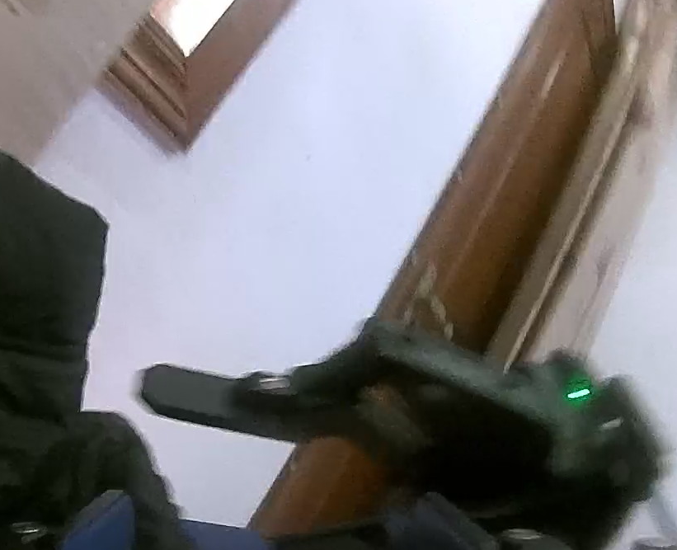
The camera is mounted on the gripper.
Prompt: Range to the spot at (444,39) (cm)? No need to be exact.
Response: approximately 91 cm

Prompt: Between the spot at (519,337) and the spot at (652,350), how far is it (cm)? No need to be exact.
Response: approximately 55 cm

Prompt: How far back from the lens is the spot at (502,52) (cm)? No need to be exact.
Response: approximately 108 cm

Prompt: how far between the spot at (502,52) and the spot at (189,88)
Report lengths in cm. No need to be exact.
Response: approximately 73 cm

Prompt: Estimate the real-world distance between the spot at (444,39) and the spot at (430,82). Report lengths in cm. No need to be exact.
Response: approximately 8 cm

